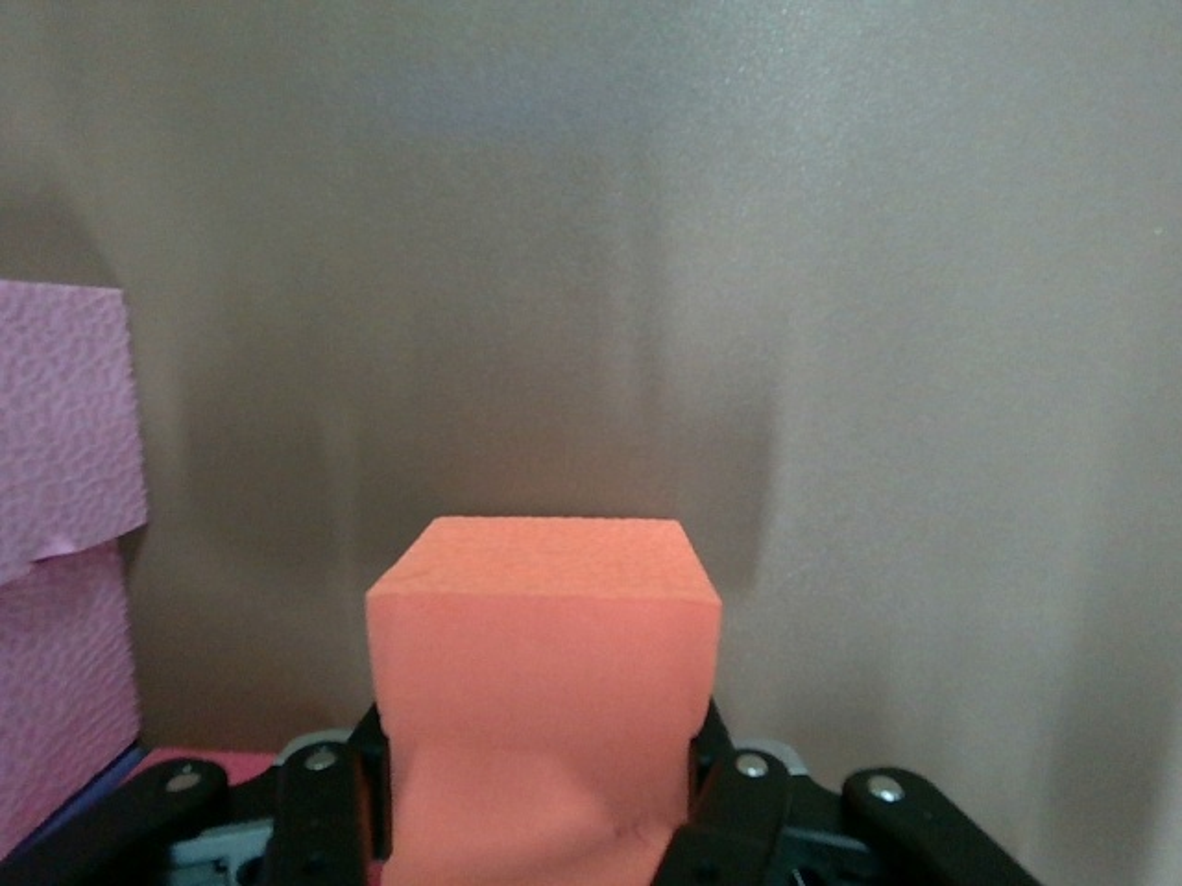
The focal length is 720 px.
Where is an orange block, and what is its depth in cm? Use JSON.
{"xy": [543, 646], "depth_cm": 11.9}
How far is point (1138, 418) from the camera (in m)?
0.170
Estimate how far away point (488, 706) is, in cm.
12.1
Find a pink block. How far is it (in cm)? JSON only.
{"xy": [67, 687], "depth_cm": 16.7}
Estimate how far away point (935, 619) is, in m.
0.181
